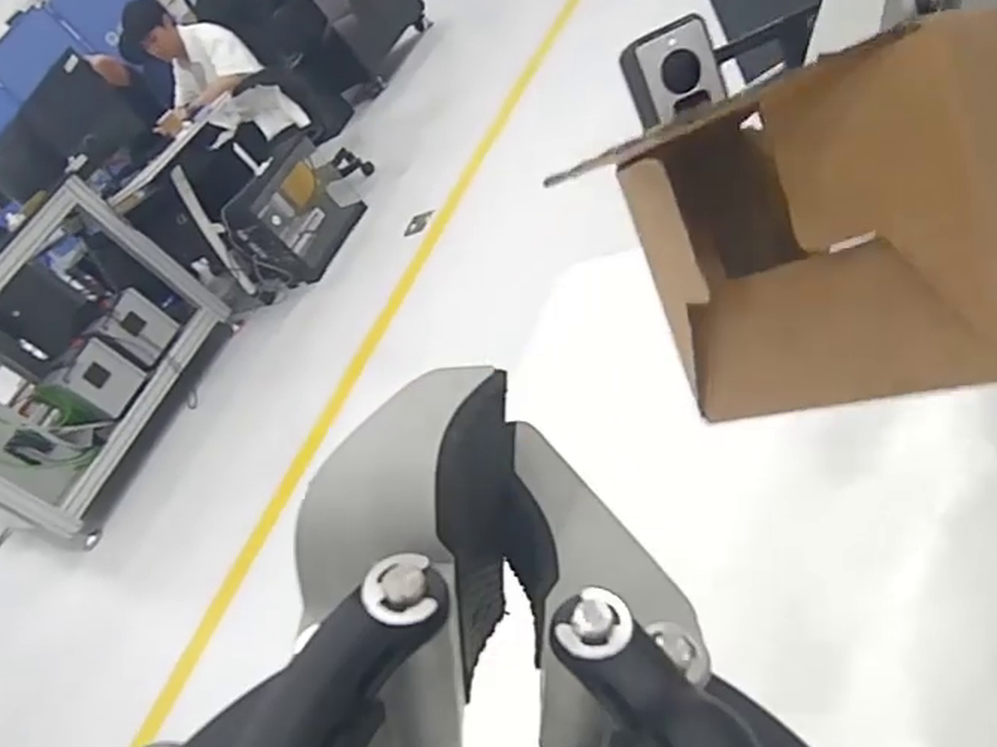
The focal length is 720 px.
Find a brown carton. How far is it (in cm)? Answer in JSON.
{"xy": [855, 227], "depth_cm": 15.7}
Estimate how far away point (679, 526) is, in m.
0.520
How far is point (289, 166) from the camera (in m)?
3.034
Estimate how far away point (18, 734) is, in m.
2.347
